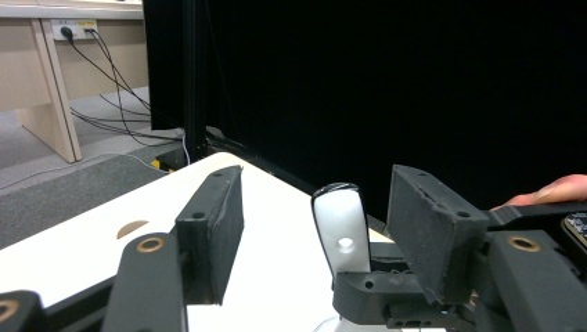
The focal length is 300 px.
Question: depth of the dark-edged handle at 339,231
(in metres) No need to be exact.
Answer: 0.11m

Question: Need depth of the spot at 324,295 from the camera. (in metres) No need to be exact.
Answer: 0.35m

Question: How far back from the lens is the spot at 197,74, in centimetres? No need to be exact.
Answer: 139cm

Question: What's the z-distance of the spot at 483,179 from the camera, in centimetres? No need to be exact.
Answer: 94cm

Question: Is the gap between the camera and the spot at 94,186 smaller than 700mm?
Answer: no

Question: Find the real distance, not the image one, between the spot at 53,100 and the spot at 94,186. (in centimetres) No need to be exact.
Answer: 42cm

